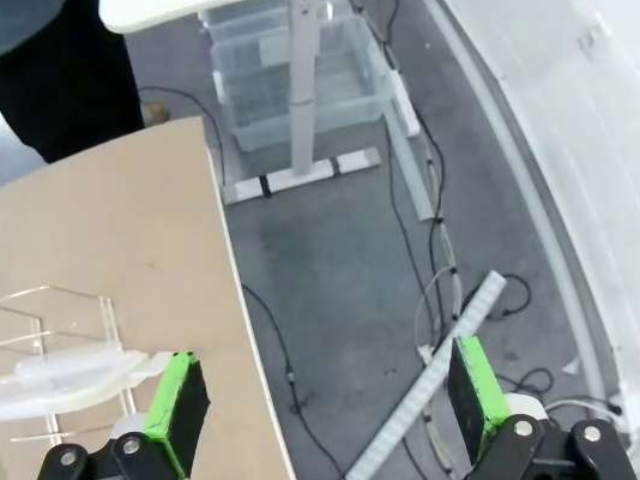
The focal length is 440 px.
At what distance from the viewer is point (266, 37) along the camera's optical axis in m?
1.581

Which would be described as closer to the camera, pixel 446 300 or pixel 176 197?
pixel 176 197

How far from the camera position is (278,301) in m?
1.397

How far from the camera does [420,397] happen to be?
51.57 inches

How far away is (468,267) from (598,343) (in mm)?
534

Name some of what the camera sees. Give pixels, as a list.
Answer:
- lid [61,376]

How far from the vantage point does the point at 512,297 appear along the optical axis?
138.3cm

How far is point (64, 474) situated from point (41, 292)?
37.6 cm

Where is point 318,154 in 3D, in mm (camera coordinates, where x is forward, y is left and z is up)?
(1553, 8, 309)

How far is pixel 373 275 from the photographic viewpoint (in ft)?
4.691

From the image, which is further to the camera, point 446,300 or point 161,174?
point 446,300

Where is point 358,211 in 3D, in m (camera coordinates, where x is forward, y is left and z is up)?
(1.496, -0.134, 0.097)

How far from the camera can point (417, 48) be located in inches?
66.71

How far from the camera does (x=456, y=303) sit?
1.395 metres

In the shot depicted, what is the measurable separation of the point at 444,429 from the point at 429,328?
345 millimetres

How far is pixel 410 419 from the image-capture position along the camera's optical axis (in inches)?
50.75

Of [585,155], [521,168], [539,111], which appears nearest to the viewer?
[585,155]

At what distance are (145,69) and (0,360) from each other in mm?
1545
